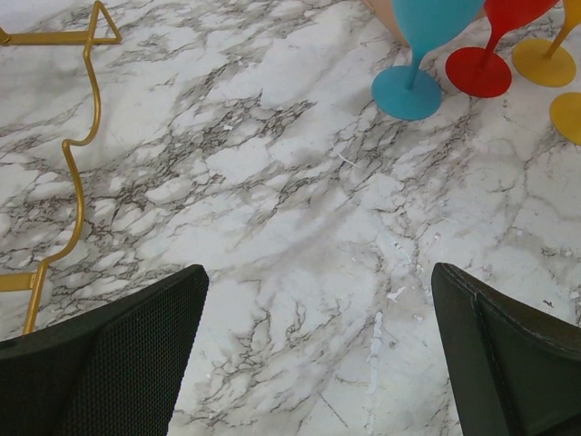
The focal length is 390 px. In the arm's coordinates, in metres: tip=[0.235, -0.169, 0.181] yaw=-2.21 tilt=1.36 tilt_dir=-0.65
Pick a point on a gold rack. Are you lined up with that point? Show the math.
Gold rack: at (22, 281)
Going straight down, the gripper lands at: (315, 352)
Gap right in the picture: about -0.224 m
Gap up in the picture: about 0.048 m
Picture right, in the arm's axes = (cos(yaw), sin(yaw)) = (cos(-2.21), sin(-2.21)) = (-0.597, -0.803)
Picture up, in the arm's axes = (-sin(yaw), cos(yaw)) = (0.803, -0.597)
Move = gap right * picture right + gap up * picture up = -0.224 * (-0.597, -0.803) + 0.048 * (0.803, -0.597) = (0.172, 0.151) m
Target = tip + move = (0.235, -0.169) + (0.172, 0.151) = (0.407, -0.018) m
Length of the move = sqrt(0.172^2 + 0.151^2) = 0.229 m
Lined up (within 0.02 m)? 0.229 >= 0.02, so no
